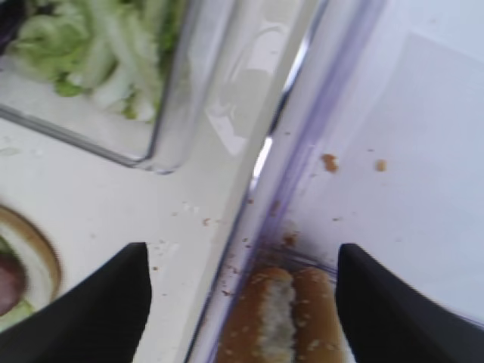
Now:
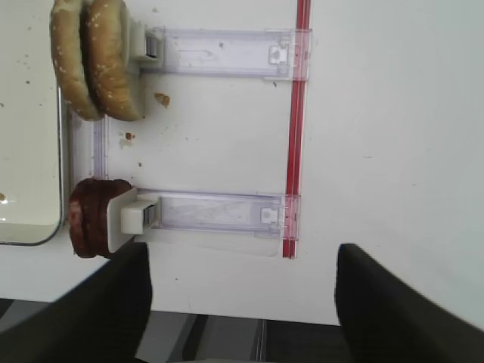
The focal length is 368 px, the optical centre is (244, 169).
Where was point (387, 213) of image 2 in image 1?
out of view
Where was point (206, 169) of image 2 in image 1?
out of view
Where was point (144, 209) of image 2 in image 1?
out of view
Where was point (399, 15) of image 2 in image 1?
out of view
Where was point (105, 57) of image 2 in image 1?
out of view
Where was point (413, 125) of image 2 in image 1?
out of view
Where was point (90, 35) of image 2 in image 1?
out of view
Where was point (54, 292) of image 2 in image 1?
out of view
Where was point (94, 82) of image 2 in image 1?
out of view
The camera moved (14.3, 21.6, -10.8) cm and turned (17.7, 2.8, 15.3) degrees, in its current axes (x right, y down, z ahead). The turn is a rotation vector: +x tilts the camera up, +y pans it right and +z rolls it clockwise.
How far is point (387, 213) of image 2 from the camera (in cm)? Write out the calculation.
In image 1: out of view, so can't triangulate
Depth: about 30.5 cm
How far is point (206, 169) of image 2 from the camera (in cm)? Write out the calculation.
In image 1: out of view, so can't triangulate
Depth: about 31.0 cm
